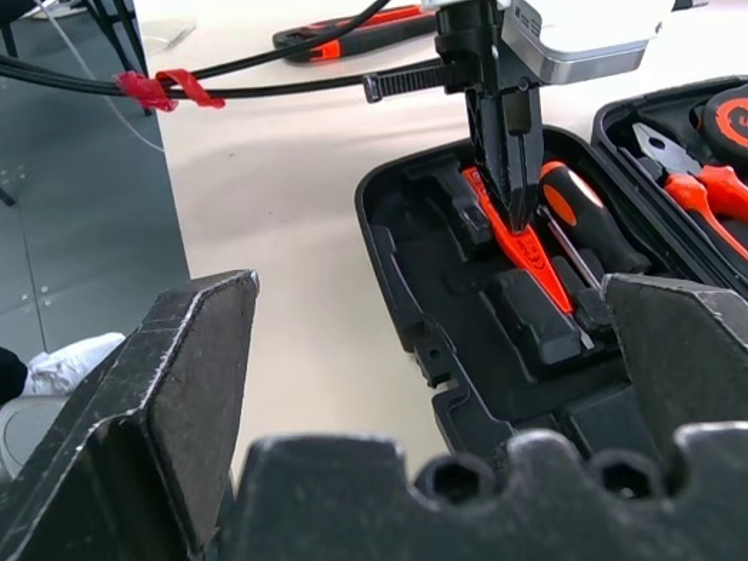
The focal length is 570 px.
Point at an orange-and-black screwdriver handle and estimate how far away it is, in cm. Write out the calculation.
Pixel: (574, 203)
Edge pixels: (569, 238), (606, 209)
Size in pixels = sqrt((606 - 569)**2 + (238 - 209)**2) = 47 px
True size ~ 2.3 cm
Depth = focal length * true size / size in pixels = 570 * 2.3 / 47 = 27.9 cm
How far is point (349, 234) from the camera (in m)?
0.310
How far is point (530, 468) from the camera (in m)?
0.049
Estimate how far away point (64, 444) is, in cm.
5.6
